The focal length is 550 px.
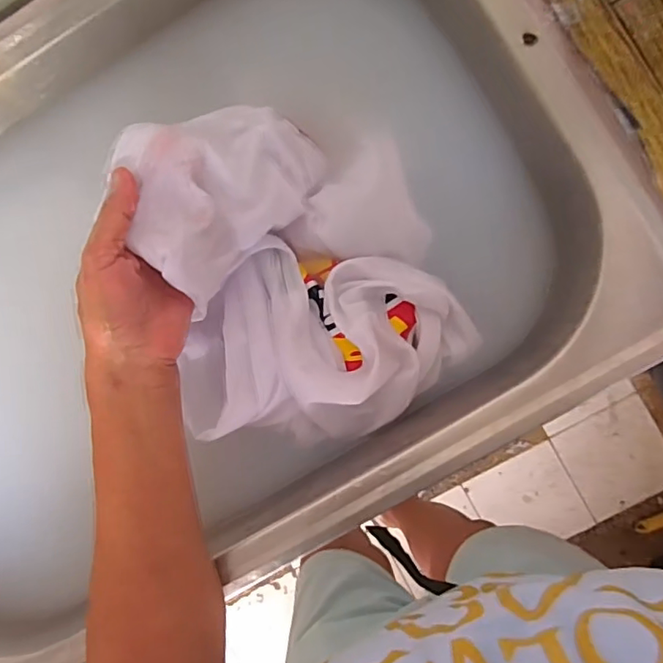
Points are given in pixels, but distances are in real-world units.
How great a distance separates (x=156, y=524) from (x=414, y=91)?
0.403m

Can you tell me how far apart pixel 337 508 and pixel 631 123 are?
0.300m

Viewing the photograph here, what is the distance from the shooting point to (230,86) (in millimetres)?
499

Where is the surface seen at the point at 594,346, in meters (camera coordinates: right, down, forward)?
(0.156, 0.009, 0.379)

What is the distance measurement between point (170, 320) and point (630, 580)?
10.48 inches

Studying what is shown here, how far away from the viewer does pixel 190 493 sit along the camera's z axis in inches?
13.13

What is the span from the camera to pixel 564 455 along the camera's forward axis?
1.248 meters

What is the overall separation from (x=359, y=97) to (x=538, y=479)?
0.989m

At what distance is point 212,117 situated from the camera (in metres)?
0.376

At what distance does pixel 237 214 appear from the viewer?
1.189 ft

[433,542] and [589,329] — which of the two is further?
[433,542]

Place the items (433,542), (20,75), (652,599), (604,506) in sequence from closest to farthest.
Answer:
(652,599)
(20,75)
(433,542)
(604,506)

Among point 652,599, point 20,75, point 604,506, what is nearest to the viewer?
point 652,599

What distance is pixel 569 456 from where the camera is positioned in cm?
124.8

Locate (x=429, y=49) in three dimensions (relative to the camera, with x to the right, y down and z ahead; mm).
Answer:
(72, -227, 467)

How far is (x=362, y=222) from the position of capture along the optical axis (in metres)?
0.400

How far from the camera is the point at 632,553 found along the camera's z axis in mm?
1273

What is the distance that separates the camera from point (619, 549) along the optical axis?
4.185 feet

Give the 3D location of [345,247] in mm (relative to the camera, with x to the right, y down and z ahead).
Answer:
(4, -60, 402)

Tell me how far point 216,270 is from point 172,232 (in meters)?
0.051

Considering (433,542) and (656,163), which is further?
(433,542)

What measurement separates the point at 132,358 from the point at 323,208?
0.173 m

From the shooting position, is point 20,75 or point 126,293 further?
point 20,75
